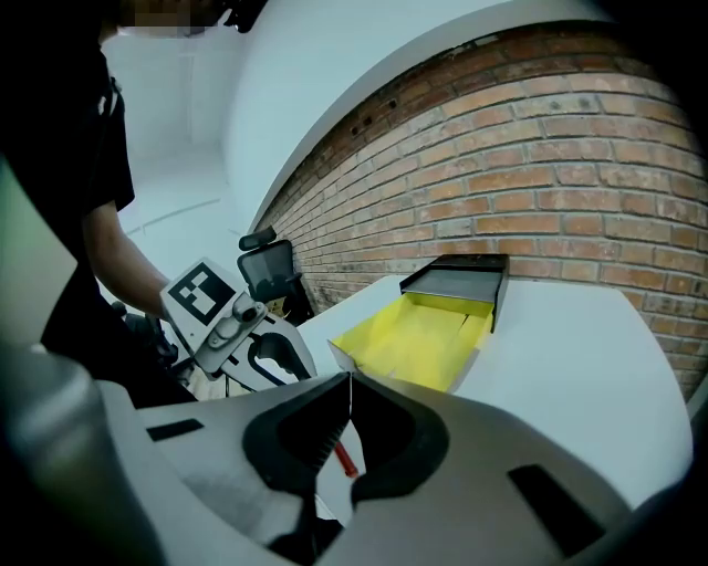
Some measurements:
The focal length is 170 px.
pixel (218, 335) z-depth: 14.0cm
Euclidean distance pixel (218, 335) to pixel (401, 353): 26.0cm
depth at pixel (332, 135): 59.4cm
